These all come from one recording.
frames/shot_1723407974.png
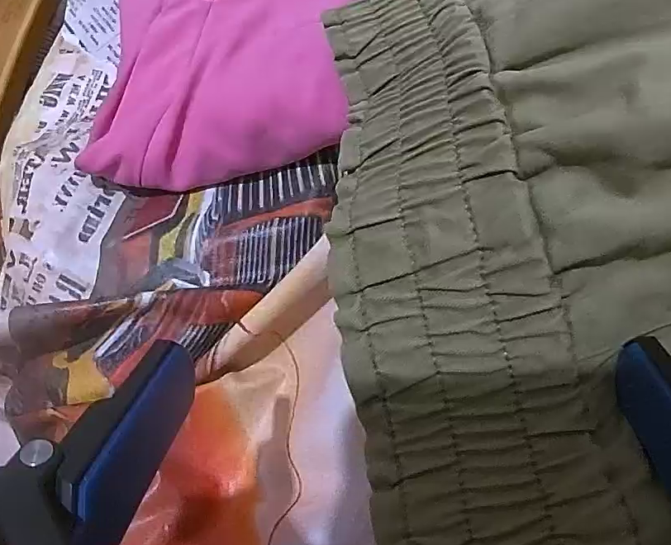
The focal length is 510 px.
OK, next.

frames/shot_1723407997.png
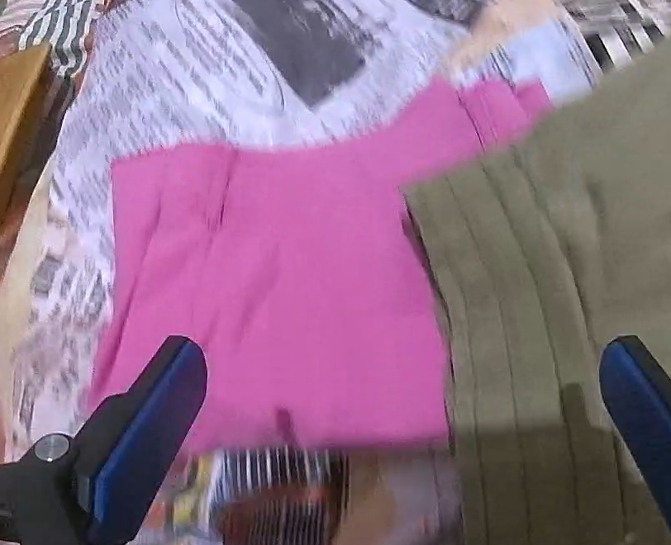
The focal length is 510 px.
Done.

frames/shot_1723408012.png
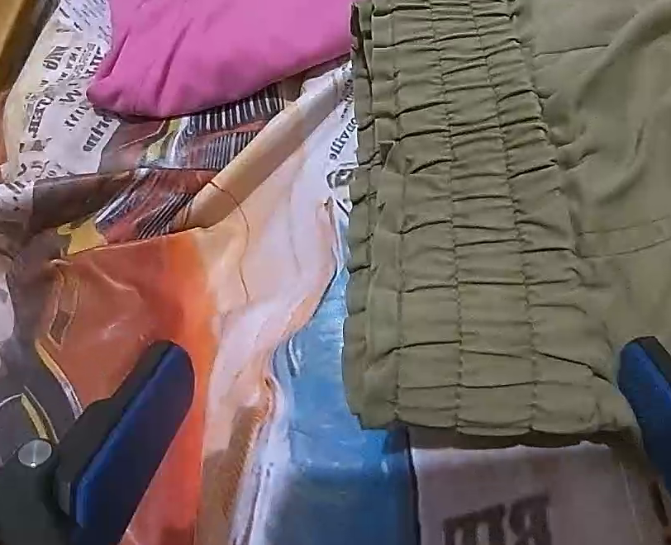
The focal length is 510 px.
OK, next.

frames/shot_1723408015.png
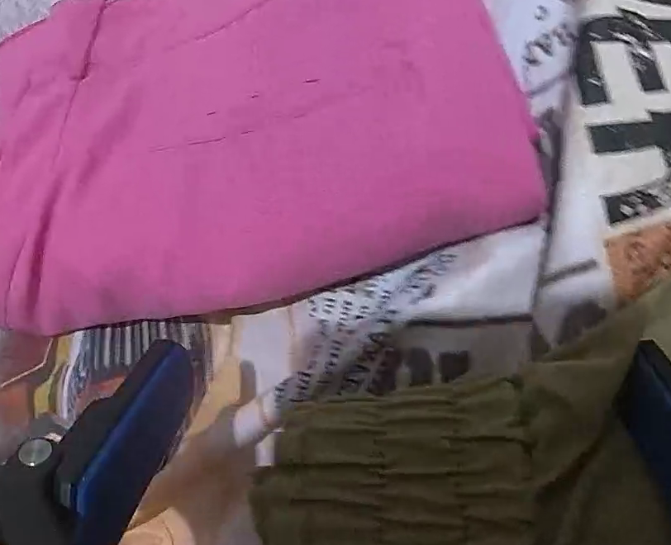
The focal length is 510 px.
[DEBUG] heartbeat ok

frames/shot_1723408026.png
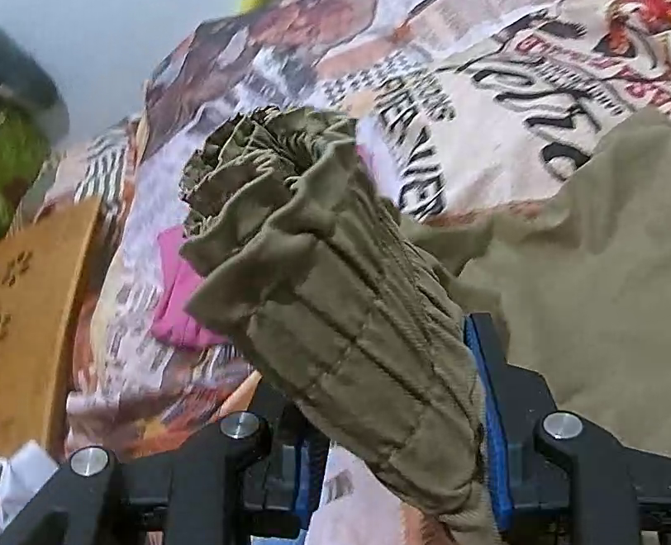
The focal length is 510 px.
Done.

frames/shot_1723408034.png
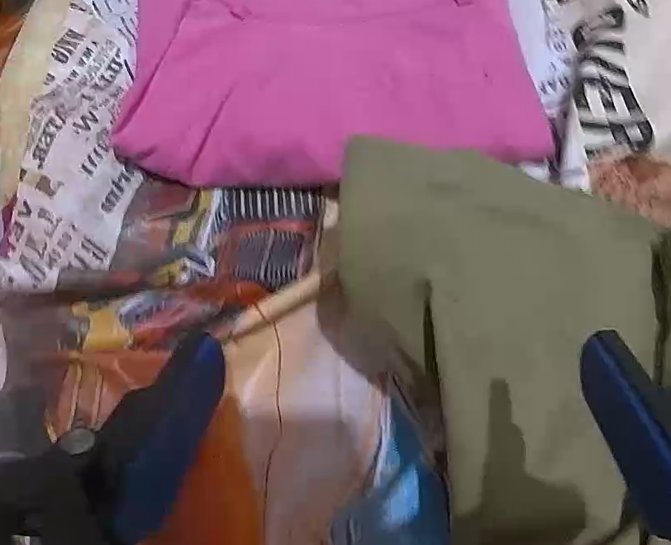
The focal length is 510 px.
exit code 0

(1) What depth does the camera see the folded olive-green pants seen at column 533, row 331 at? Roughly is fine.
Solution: 176mm
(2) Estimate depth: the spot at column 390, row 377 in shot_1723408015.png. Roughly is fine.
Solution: 132mm
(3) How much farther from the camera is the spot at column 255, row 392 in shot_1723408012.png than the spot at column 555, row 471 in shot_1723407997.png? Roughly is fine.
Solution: 38mm
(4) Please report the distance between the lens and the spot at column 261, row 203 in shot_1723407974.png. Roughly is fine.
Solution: 215mm
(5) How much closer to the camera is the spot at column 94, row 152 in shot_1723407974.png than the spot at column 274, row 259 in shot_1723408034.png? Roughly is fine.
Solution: 56mm
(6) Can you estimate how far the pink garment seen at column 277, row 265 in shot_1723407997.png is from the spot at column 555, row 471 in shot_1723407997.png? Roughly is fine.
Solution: 158mm
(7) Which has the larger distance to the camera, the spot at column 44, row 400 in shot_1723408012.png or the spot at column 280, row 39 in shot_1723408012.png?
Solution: the spot at column 280, row 39 in shot_1723408012.png
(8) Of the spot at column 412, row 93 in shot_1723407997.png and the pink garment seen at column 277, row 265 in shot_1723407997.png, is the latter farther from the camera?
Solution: no
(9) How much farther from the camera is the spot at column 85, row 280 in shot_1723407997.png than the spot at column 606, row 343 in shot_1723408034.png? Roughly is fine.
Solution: 179mm
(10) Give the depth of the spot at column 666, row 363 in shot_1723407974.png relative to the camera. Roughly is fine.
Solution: 87mm
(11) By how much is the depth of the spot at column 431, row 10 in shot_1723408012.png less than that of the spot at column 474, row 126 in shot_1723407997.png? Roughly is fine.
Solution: 64mm
